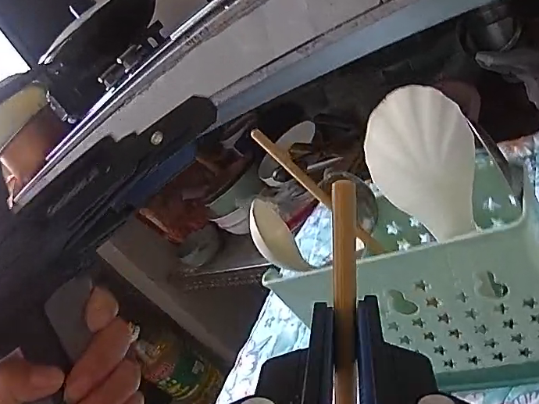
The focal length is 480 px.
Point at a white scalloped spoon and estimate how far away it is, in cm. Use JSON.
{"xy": [416, 159], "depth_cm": 27.7}
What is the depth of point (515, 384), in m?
0.30
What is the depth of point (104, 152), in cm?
18.1
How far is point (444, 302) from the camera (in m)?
0.28
